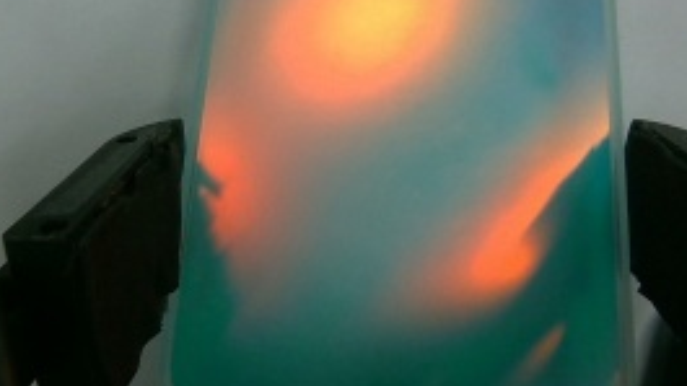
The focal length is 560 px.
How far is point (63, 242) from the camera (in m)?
0.061
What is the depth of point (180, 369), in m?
0.081
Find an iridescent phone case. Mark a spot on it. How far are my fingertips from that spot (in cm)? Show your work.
Where the fingertips would meet: pixel (401, 167), depth ≈ 11.2 cm
Iridescent phone case: pixel (400, 312), depth ≈ 8.0 cm
Ahead = object depth − fingertip depth = 8.0 − 11.2 = -3.2 cm
Right of the fingertips ≈ -0.3 cm
Down from the fingertips ≈ 1.9 cm
Distance = √(ahead² + right² + down²) = √((-3.2)² + (-0.3)² + 1.9²) = 3.7 cm
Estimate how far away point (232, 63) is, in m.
0.090
